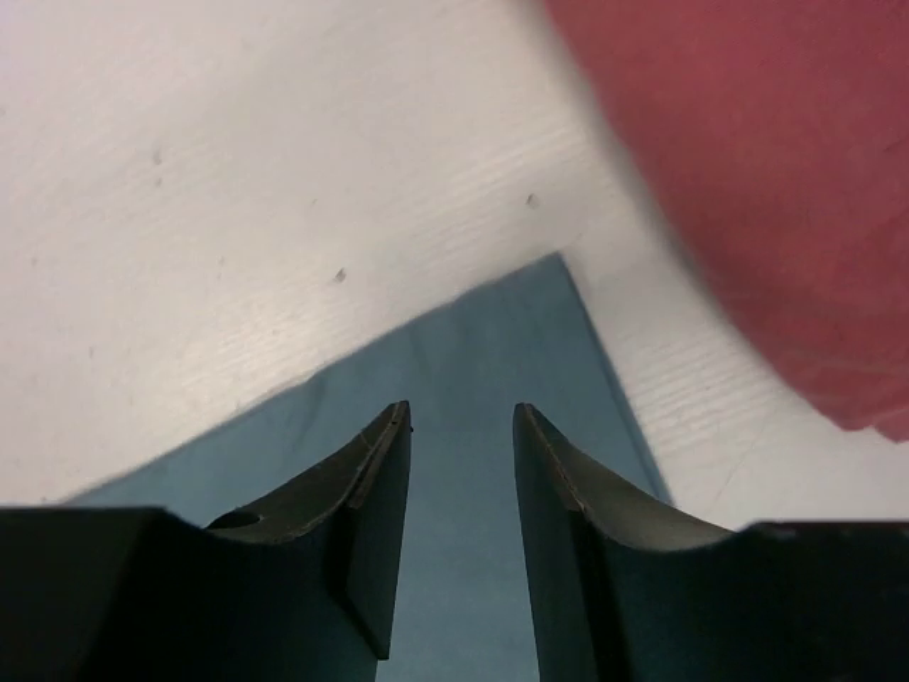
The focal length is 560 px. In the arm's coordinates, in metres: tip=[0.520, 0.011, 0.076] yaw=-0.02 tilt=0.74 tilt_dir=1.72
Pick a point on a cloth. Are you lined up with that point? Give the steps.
Cloth: pixel (759, 112)
Where the gripper would land if it went straight down: (487, 373)
Gap right in the image ≈ 0.075 m
Gap up in the image ≈ 0.080 m
Image right, in the arm's axes = (cos(yaw), sin(yaw)) = (cos(-0.02), sin(-0.02)) = (1.000, -0.020)
Image up, in the arm's axes = (-sin(yaw), cos(yaw)) = (0.020, 1.000)
Move = gap right × image right + gap up × image up = 0.075 × (1.000, -0.020) + 0.080 × (0.020, 1.000) = (0.077, 0.079) m
Target = tip + move = (0.520, 0.011) + (0.077, 0.079) = (0.597, 0.090) m
Distance to move = √(0.077² + 0.079²) = 0.110 m
Lined up (within 0.02 m)? 0.110 ≥ 0.02, so no
